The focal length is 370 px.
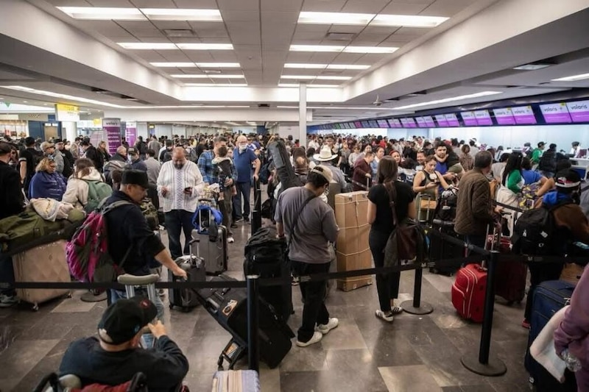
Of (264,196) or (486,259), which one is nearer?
(486,259)

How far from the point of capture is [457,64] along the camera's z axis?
7.04 meters

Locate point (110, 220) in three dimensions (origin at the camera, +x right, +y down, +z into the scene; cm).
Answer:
(-126, 17, 256)

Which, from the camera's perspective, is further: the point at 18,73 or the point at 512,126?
the point at 512,126

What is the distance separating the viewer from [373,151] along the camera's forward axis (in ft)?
29.5

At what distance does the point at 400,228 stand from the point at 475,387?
1.41 meters

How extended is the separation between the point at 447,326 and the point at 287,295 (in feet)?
5.41

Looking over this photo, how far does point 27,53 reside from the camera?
6.12 meters

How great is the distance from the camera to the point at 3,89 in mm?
13242

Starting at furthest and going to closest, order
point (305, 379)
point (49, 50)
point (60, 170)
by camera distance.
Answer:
1. point (60, 170)
2. point (49, 50)
3. point (305, 379)

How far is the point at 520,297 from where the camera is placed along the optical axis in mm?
4211

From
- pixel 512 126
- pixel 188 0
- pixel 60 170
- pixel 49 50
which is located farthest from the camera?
pixel 512 126

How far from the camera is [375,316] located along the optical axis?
392 cm

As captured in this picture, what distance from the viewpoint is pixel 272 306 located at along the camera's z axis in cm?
328

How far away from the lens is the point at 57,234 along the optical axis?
414 centimetres

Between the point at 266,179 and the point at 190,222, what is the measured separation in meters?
5.11

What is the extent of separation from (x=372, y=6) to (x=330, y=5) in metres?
0.62

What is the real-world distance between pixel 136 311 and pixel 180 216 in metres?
3.41

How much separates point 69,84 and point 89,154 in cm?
403

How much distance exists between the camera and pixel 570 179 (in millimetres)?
3223

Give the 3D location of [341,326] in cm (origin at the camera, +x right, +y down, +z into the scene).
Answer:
(47, 130, 373)

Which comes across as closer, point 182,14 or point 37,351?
point 37,351

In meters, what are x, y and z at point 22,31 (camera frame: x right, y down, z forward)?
(-3.79, -2.30, 5.20)
